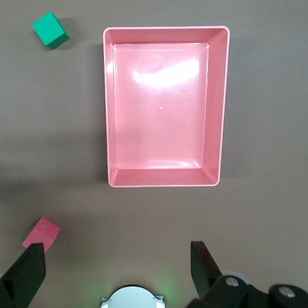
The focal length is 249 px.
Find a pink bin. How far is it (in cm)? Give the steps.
Position in the image: (221, 102)
Endpoints: (166, 27), (168, 186)
Apparent size = sqrt((168 - 166)^2 + (186 - 27)^2) = 159 px
True size ≈ 32.2 cm
Distance from the camera = focal length * true size / apparent size = 249 * 32.2 / 159 = 50.4 cm
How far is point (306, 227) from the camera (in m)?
0.67
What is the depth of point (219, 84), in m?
0.51
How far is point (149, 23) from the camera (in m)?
0.55
